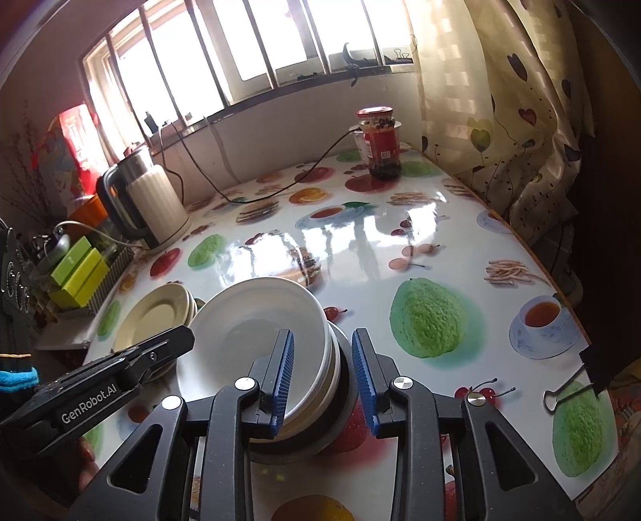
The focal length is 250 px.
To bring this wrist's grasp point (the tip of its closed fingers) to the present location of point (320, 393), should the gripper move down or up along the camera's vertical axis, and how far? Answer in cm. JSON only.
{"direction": "down", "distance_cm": 3.2}

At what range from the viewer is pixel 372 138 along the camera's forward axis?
1.256 feet

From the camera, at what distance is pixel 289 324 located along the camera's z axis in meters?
0.156

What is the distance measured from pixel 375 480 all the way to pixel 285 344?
132 millimetres

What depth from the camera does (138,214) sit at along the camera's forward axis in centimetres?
42.2

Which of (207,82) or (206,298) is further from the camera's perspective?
(207,82)

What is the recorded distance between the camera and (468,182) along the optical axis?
47.0 centimetres

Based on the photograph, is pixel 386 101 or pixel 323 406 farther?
pixel 386 101

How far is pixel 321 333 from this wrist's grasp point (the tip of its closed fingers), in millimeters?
10

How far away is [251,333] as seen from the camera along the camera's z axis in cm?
16.4

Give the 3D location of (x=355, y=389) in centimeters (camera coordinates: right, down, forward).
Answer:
(2.4, 7.9, 15.0)

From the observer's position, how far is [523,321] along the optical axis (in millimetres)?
173

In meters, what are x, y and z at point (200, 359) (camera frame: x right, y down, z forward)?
(-0.085, 0.062, 0.153)

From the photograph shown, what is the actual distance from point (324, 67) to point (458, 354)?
0.663 metres

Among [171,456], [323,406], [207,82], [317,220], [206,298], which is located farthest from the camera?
[207,82]

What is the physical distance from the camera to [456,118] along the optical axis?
0.394 m

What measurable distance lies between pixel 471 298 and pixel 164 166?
800mm

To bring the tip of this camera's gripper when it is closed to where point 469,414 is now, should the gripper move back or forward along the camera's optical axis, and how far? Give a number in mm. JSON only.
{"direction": "back", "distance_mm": 73}

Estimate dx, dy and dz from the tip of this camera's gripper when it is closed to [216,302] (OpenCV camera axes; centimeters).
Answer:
(-8.0, -1.3, 4.7)

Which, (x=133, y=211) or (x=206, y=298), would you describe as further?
(x=133, y=211)

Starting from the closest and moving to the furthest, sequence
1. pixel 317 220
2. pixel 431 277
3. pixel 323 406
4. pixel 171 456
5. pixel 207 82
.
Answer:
pixel 171 456
pixel 323 406
pixel 431 277
pixel 317 220
pixel 207 82

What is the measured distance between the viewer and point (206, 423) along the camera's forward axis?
6.1 cm

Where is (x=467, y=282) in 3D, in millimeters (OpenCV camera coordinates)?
(155, 11, 226)

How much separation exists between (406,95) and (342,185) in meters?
0.356

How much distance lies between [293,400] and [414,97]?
2.332ft

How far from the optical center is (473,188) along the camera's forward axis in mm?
461

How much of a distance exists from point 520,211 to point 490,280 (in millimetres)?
331
